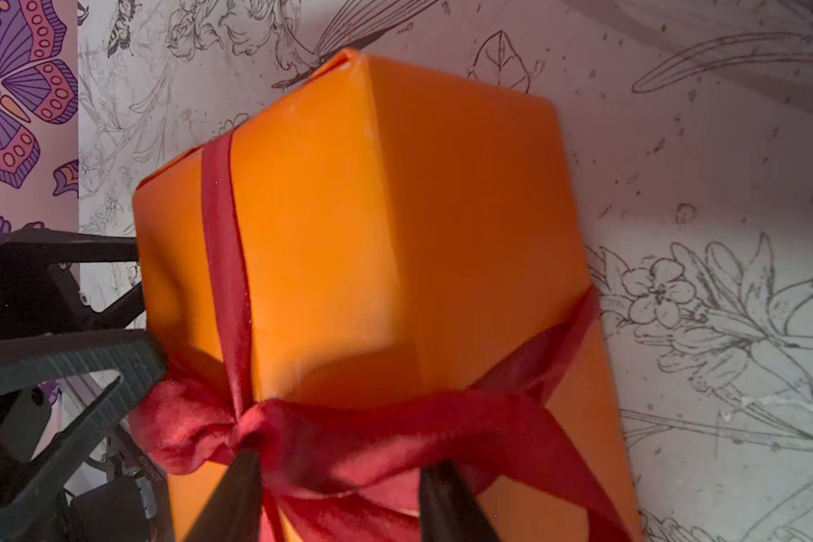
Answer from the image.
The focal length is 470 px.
* **gripper-frame in-plane end effector move to the red ribbon (cm):** right by 0.0, then up by 0.2
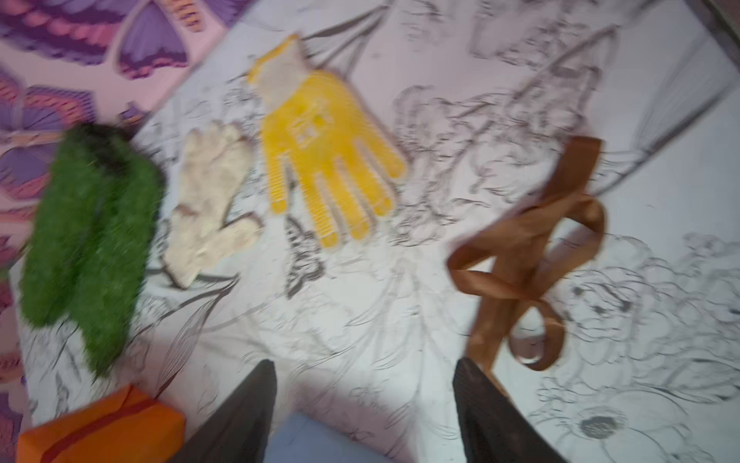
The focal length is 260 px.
* **gripper-frame in-plane end effector move to the cream glove near x=219, y=156 (cm):** left by 18.5, then up by 1.5
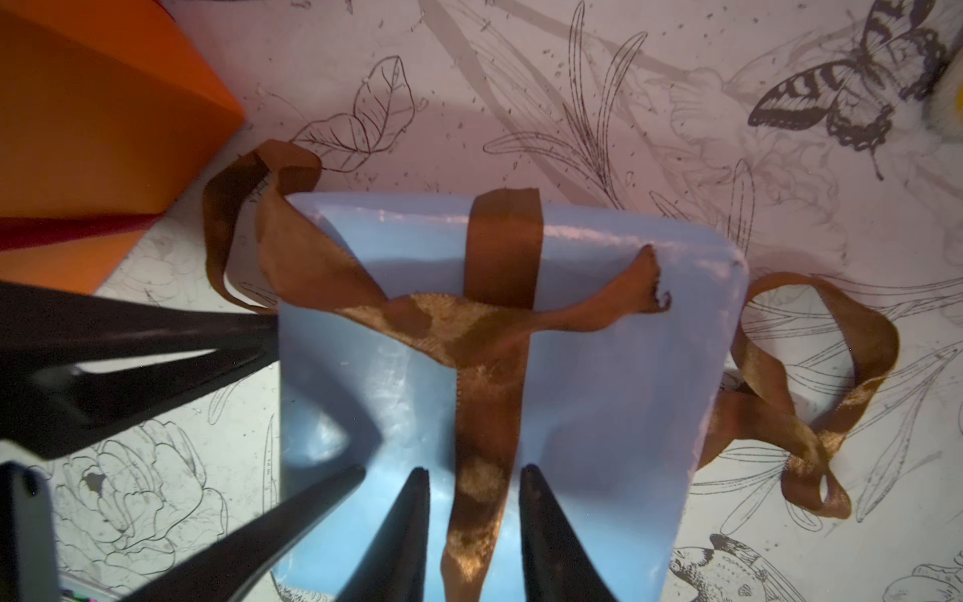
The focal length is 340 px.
* **gripper-frame in-plane end effector move to the orange gift box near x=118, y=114 (cm):** left by 12.4, then up by 8.8
